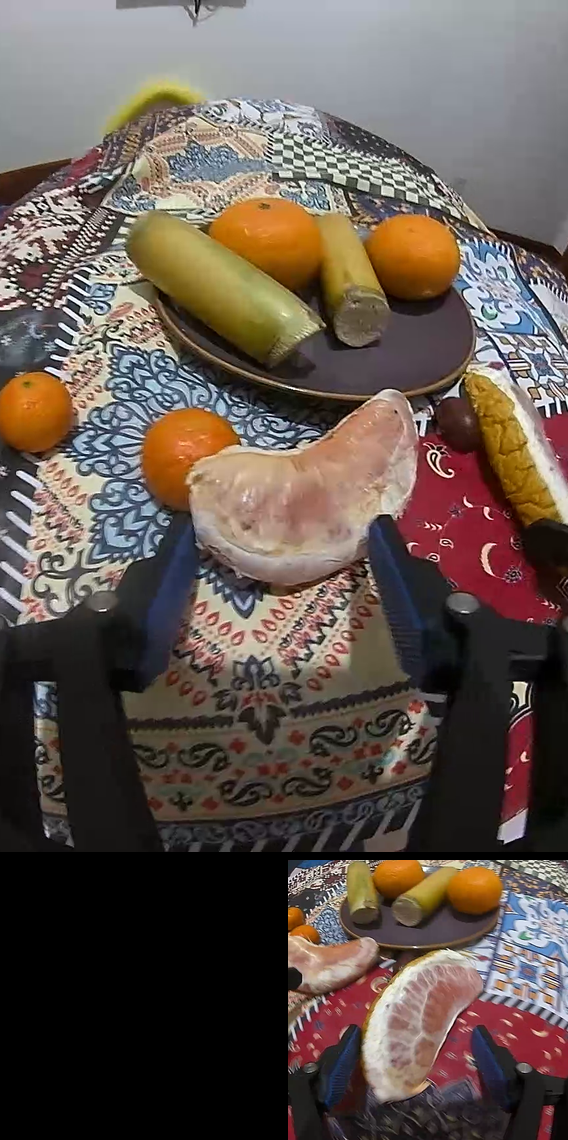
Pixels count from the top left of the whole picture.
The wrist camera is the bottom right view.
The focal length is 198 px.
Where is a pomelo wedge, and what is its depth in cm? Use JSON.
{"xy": [418, 1024], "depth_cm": 11.3}
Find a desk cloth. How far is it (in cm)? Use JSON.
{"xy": [517, 1024], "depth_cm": 12.5}
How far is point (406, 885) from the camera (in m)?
0.213
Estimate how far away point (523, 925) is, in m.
0.198
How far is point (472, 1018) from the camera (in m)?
0.132
